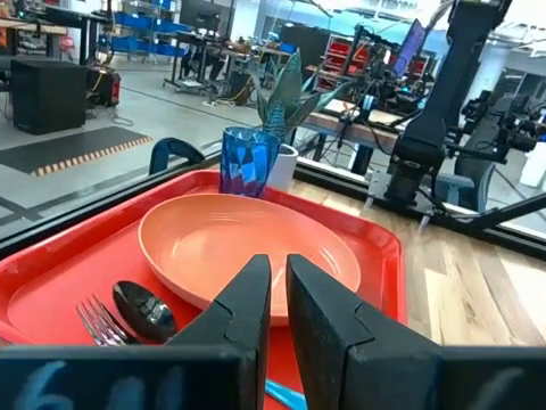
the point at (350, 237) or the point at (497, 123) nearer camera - The point at (350, 237)
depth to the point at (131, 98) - 5.0 meters
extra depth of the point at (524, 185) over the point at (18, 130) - 1.0 meters
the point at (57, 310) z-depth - 0.3 meters
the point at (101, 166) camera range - 2.9 meters
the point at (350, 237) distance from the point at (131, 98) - 5.1 meters
